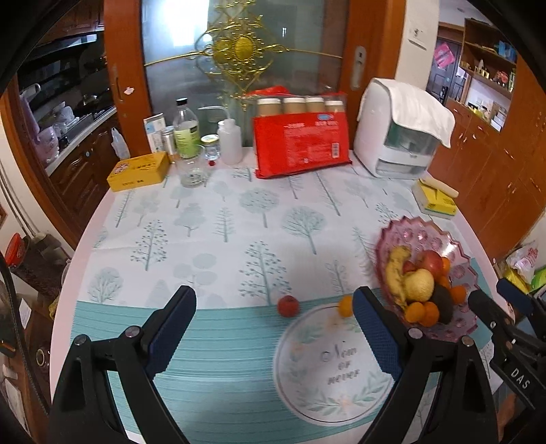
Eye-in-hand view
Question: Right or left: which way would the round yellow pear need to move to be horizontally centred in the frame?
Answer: left

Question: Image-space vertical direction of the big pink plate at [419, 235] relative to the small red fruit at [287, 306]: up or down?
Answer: up

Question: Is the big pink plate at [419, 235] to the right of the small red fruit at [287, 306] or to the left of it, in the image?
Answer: right

